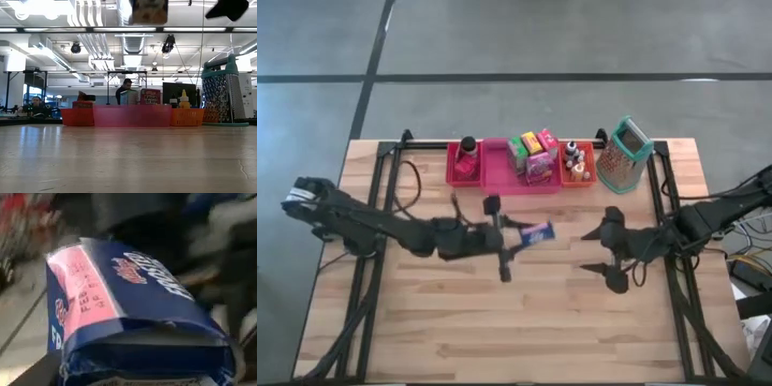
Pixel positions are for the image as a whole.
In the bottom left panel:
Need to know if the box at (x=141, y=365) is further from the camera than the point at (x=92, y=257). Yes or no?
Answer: No.
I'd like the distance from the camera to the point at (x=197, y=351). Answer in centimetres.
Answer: 7.0 centimetres.
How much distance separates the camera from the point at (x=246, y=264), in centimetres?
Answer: 25.4 centimetres.
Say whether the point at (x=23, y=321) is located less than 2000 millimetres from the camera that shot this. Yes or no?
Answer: No.
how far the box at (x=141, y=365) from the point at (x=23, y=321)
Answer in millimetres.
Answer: 3866 millimetres.
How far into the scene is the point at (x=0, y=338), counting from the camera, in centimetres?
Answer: 333.8 centimetres.
